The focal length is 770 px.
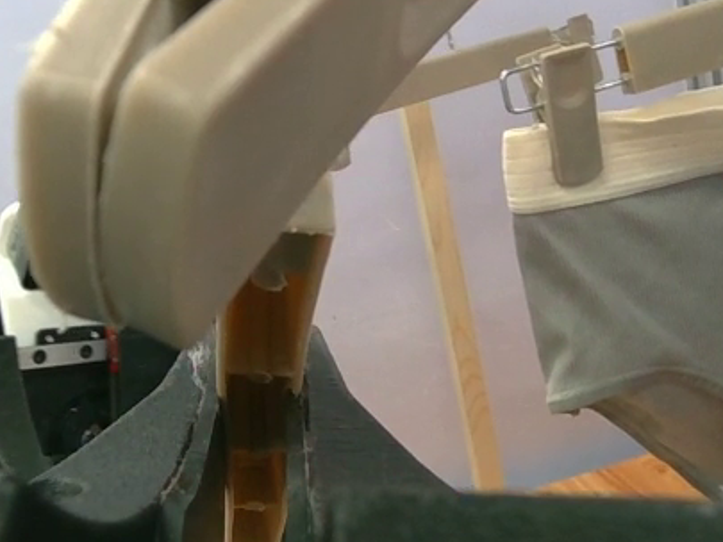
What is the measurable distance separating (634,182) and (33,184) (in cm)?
32.5

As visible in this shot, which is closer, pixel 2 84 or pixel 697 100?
pixel 697 100

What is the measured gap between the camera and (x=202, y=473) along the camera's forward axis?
0.261ft

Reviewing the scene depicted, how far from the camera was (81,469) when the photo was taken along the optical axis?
7.8 cm

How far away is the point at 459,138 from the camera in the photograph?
79.6 centimetres

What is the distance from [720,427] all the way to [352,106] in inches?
14.13

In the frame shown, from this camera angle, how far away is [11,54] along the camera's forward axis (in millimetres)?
686

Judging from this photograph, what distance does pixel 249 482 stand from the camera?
0.105 meters

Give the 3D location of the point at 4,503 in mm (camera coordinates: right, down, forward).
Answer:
(-16, 11, 34)

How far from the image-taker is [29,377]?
0.282 meters

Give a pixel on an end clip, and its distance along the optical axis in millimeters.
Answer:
(261, 54), 62 millimeters

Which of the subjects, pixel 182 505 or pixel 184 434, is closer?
pixel 182 505

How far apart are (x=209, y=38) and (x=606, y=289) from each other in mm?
324

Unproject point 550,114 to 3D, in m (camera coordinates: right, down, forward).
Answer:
(0.082, -0.069, 0.343)

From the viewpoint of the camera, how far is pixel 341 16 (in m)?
0.072

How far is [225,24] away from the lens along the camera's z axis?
0.205ft

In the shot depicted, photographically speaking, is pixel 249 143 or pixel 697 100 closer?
pixel 249 143

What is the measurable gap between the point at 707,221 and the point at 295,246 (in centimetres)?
30.8
